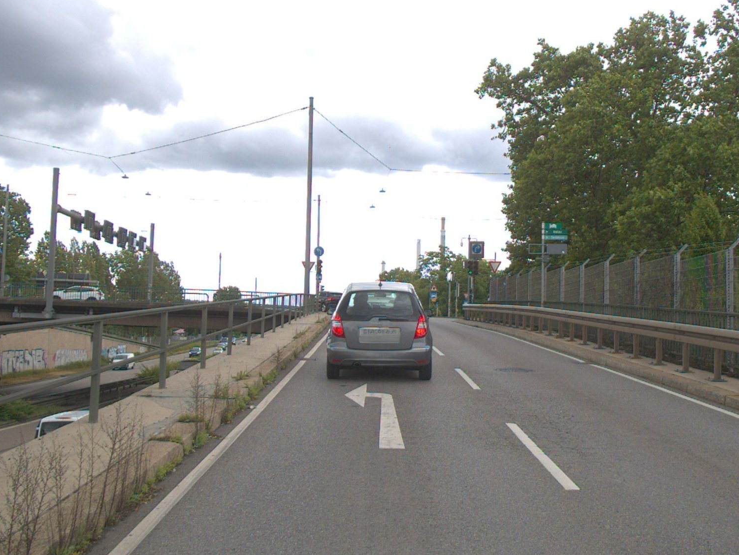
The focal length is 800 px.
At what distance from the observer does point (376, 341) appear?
40.9 feet

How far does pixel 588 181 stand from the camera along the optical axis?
3167 centimetres

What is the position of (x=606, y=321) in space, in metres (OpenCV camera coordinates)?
(5.53, 0.99, 18.44)

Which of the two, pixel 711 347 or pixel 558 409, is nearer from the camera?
pixel 558 409

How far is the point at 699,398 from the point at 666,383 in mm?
1735

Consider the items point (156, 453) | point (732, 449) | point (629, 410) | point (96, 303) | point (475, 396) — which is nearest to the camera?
point (156, 453)

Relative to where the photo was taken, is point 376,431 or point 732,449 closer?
point 732,449

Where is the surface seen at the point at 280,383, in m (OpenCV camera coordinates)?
(-1.36, 1.55, 12.32)

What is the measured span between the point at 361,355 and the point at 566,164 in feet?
67.3

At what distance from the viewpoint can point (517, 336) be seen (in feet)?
84.0

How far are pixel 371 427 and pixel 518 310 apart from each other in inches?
841

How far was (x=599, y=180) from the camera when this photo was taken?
31.1 meters

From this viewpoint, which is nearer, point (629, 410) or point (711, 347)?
point (629, 410)

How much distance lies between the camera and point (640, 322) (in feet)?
52.5

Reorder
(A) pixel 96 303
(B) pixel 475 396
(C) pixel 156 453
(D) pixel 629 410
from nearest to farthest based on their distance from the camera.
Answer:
(C) pixel 156 453 < (D) pixel 629 410 < (B) pixel 475 396 < (A) pixel 96 303

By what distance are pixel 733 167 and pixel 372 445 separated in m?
23.1

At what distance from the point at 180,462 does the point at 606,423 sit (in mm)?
4854

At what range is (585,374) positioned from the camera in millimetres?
14381

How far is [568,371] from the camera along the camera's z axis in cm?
1484

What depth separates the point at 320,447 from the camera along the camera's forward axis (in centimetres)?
765

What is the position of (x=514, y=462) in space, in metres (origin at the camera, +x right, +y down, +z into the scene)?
(1.30, 1.58, 7.15)

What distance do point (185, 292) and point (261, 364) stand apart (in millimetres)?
37858

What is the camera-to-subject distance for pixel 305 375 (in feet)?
44.8
